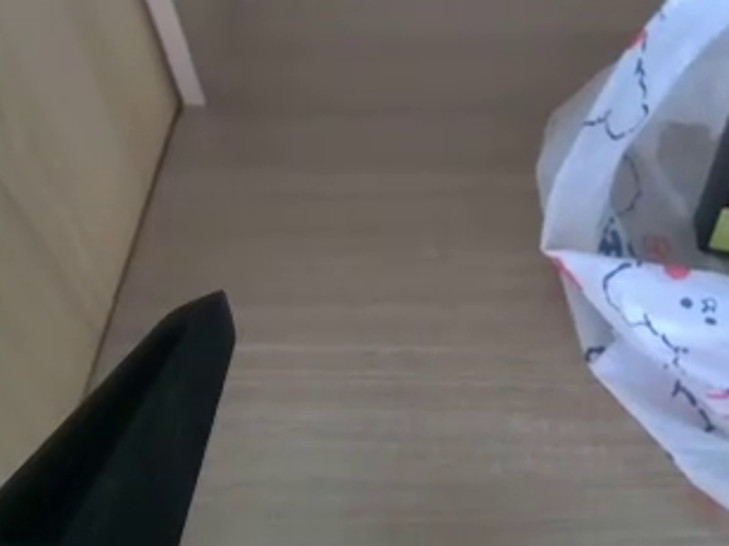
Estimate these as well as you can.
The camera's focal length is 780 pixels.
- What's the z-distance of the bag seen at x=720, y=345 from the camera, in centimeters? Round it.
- approx. 31 centimeters
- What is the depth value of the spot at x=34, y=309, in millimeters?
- approx. 375 millimeters
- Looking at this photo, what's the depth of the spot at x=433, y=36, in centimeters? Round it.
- approx. 59 centimeters
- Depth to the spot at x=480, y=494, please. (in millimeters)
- approx. 357 millimeters
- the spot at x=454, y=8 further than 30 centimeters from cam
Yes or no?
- yes
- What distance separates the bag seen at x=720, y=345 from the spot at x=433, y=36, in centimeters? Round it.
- approx. 36 centimeters
